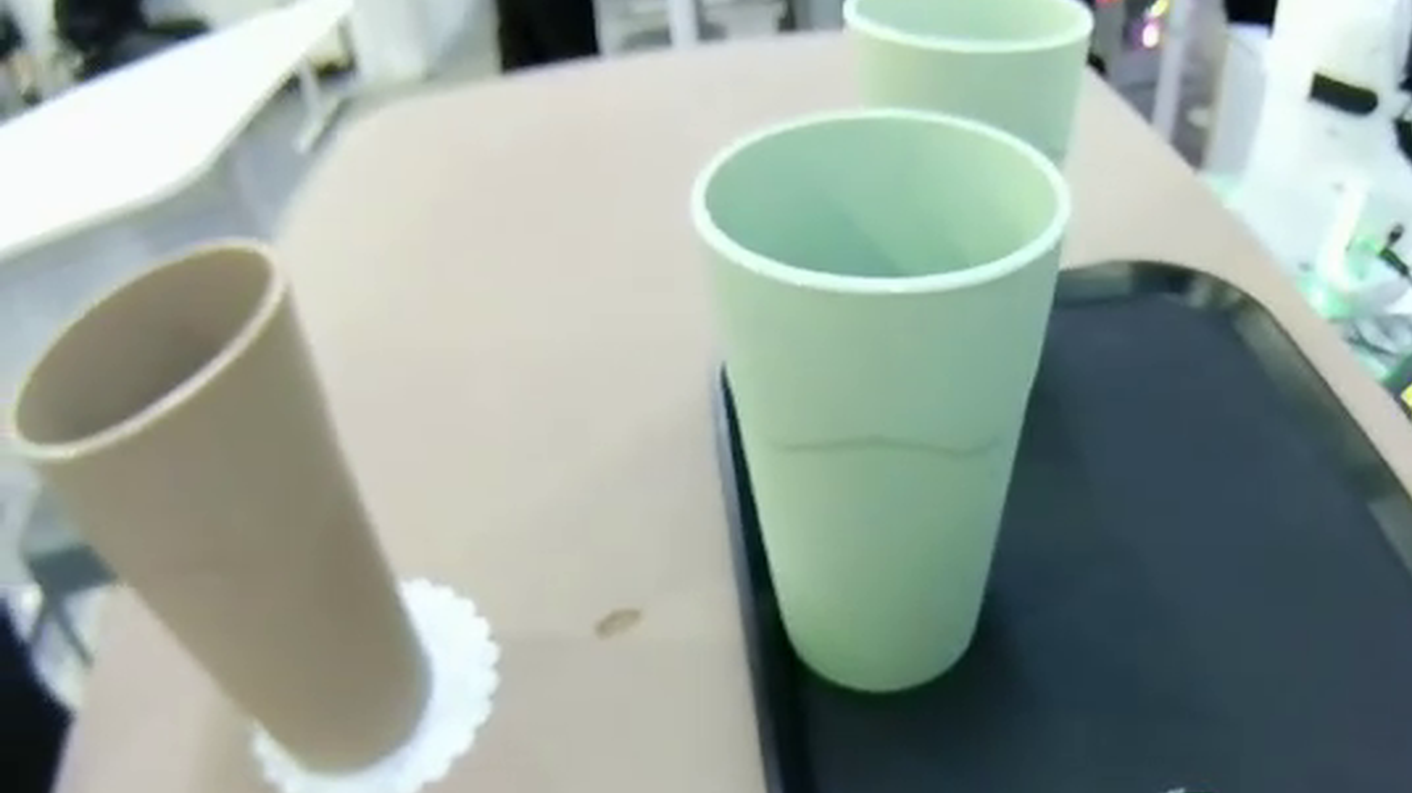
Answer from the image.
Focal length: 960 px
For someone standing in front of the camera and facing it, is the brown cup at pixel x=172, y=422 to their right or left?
right
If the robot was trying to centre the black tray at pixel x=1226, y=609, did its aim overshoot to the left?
yes
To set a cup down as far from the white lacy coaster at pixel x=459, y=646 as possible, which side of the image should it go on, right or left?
right
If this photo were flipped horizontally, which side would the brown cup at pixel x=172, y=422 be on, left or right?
right
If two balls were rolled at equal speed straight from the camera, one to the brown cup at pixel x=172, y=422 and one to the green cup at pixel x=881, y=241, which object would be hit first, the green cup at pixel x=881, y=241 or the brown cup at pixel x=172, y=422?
the brown cup
